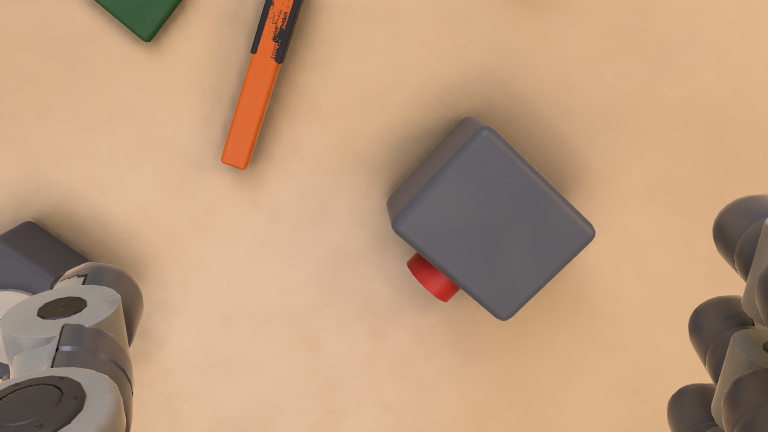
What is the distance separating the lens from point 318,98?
0.363m

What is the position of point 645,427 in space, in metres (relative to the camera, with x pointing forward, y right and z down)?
(0.470, 0.232, 0.187)

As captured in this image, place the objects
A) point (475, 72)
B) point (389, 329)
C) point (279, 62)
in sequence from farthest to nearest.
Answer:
point (389, 329)
point (475, 72)
point (279, 62)

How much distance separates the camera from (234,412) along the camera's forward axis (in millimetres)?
436

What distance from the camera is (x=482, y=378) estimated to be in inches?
17.41

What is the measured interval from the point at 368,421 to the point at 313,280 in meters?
0.138

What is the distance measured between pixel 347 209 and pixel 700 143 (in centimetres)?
26.5

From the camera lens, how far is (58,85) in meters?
0.349

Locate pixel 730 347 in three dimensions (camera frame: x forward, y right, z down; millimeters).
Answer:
(127, 83, 32)

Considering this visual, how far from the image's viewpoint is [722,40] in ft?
1.214

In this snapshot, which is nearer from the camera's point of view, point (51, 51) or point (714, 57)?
point (51, 51)

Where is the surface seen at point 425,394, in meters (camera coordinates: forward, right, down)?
(0.443, 0.035, 0.149)

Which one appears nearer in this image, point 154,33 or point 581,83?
point 154,33

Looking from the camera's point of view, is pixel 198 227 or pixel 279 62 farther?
pixel 198 227

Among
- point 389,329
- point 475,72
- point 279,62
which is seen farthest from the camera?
point 389,329

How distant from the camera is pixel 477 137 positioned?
12.62 inches

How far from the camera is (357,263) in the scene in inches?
15.85

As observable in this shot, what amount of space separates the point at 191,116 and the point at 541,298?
296 mm

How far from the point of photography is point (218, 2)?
1.116ft

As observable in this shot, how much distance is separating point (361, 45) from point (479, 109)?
0.305 feet

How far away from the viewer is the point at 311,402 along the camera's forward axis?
17.24 inches

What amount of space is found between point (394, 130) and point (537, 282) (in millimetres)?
142

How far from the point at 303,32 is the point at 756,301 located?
0.305 m
